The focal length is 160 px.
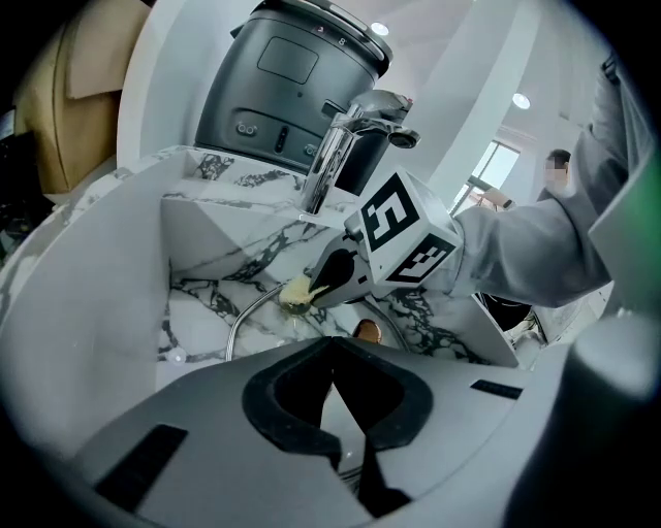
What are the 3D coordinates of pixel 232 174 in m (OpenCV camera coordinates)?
(-0.145, -0.133, 0.195)

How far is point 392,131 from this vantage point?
0.353 ft

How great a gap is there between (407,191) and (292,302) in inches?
7.74

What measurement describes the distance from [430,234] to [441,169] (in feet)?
1.501

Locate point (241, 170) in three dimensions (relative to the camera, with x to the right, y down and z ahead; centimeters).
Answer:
(-13.2, -13.8, 19.7)

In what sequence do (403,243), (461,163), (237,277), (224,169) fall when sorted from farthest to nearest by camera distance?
(461,163) > (237,277) > (224,169) > (403,243)

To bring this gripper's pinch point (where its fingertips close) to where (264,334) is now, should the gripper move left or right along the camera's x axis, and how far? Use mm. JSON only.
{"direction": "left", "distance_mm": 97}

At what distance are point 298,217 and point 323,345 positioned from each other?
0.570 ft

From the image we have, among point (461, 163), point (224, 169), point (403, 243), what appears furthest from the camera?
point (461, 163)

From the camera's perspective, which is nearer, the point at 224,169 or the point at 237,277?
the point at 224,169

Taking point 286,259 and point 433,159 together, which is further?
point 433,159

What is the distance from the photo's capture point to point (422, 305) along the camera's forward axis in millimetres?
265

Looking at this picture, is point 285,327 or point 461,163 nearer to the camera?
point 285,327

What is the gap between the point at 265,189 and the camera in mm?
229

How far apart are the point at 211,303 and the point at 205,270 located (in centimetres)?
5.2

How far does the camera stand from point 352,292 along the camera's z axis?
0.582ft

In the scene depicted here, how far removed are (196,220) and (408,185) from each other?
0.729 feet

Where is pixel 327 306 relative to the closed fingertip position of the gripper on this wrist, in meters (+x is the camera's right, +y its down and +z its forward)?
(-0.009, 0.008, 0.099)

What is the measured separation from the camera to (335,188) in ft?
0.963

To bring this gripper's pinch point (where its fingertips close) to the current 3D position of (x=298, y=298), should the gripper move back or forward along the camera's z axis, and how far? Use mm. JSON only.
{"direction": "forward", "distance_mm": 112}

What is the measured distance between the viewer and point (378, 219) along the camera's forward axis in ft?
0.417

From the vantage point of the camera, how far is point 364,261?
17.4 cm

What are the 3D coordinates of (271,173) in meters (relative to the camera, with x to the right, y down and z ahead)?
(-0.091, -0.140, 0.218)

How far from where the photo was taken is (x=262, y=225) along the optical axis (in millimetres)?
192

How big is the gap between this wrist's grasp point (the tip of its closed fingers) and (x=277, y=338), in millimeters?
132

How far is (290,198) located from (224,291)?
18.7 centimetres

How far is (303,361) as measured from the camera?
0.237ft
